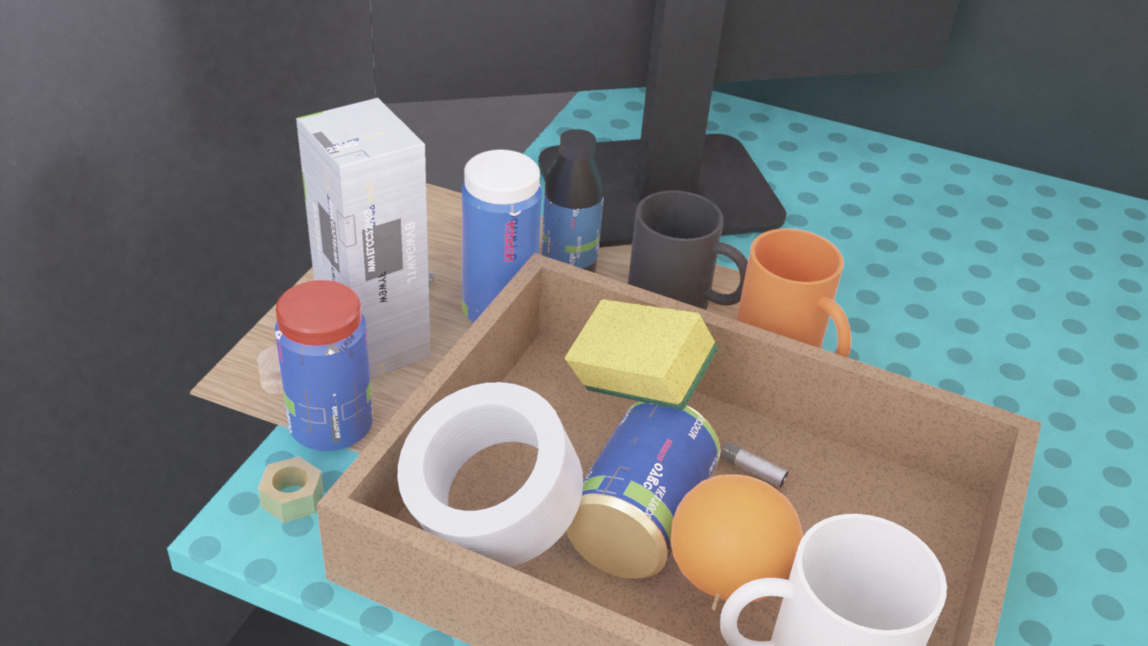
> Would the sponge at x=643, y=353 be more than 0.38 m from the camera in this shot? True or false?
True.
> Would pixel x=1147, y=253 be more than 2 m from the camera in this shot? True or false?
False.
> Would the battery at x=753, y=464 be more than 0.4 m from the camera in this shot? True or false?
True.
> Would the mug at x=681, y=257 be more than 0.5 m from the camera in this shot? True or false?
True.
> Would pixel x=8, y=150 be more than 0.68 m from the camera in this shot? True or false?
True.
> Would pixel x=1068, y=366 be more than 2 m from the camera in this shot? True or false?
False.
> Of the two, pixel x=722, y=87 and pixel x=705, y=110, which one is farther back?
pixel x=722, y=87
